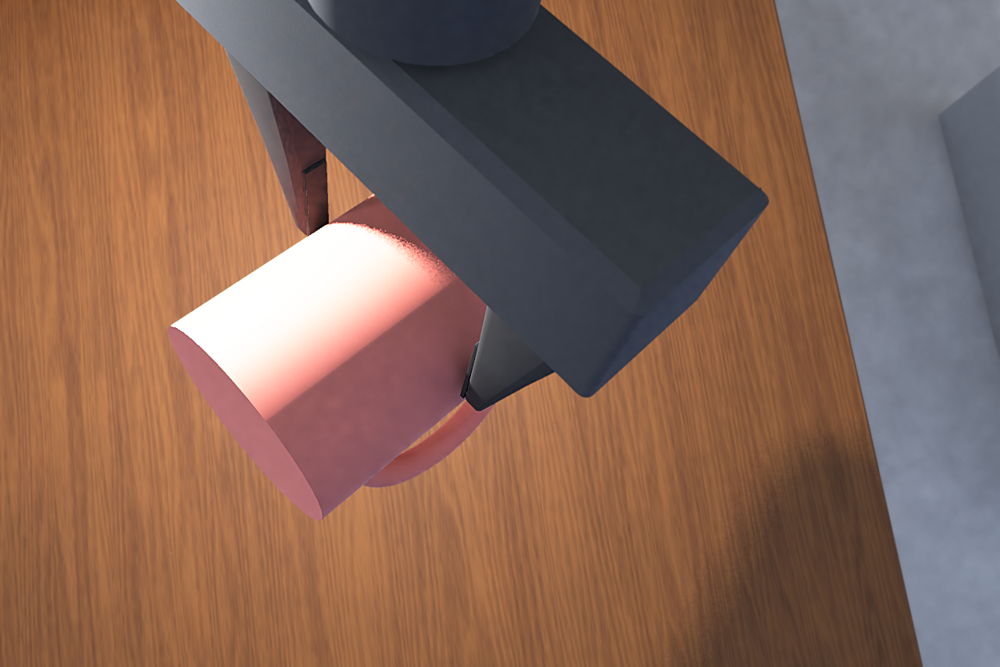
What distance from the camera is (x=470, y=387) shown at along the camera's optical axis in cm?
23.8

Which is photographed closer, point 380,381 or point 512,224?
point 512,224

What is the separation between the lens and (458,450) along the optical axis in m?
0.522

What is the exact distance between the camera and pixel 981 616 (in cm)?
117.6

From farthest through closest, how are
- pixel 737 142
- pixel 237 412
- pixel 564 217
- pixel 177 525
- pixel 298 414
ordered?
1. pixel 737 142
2. pixel 177 525
3. pixel 237 412
4. pixel 298 414
5. pixel 564 217

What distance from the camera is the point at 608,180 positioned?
140 millimetres

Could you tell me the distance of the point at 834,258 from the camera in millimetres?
1260

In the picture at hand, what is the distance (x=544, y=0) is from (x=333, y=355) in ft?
1.412

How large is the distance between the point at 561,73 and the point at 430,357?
105 millimetres

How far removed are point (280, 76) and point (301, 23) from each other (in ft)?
0.075

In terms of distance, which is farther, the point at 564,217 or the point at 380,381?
the point at 380,381

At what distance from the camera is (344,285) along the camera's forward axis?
228 millimetres

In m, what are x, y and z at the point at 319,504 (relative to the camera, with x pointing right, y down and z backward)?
(-0.049, 0.047, -0.227)

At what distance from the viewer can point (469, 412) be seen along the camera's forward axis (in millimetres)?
313

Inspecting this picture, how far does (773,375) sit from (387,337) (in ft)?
1.206

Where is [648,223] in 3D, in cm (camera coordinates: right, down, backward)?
(2.4, -1.8, -13.7)

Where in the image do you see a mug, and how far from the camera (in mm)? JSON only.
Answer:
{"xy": [340, 359], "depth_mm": 220}

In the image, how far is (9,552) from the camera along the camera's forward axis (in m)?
0.510
